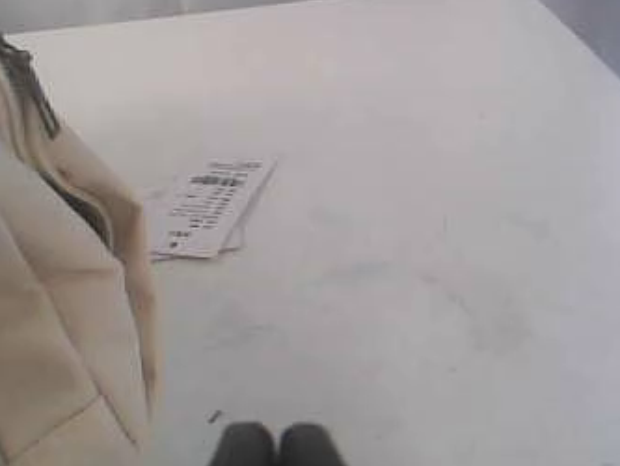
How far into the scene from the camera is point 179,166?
0.53 meters

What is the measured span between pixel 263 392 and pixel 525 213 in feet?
0.59

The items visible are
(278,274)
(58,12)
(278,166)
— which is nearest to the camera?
(278,274)

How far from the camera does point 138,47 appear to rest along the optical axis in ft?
2.25

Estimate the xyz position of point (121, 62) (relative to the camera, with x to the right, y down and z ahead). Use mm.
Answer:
(-137, -124, 665)

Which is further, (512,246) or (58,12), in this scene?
(58,12)

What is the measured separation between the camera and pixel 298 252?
1.486ft

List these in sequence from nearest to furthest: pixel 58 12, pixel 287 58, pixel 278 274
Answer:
pixel 278 274 < pixel 287 58 < pixel 58 12

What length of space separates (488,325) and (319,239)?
0.10 meters

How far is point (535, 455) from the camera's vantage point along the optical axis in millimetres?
338

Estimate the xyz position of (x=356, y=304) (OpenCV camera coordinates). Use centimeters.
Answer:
(2.1, 3.3, 41.6)

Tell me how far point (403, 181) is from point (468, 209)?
0.143ft

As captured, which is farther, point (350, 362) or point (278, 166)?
point (278, 166)

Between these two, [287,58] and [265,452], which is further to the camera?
[287,58]

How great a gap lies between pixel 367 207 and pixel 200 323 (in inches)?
4.76

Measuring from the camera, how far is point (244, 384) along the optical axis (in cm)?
37.5

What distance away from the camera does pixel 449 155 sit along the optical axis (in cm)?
52.6

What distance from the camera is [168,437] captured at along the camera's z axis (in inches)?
13.89

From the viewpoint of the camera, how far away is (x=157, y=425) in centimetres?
35.8

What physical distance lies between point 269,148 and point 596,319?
0.22 m

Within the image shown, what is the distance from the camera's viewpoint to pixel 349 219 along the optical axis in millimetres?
476

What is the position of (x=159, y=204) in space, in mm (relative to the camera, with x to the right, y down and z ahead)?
(-82, -16, 497)

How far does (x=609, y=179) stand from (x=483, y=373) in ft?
0.56
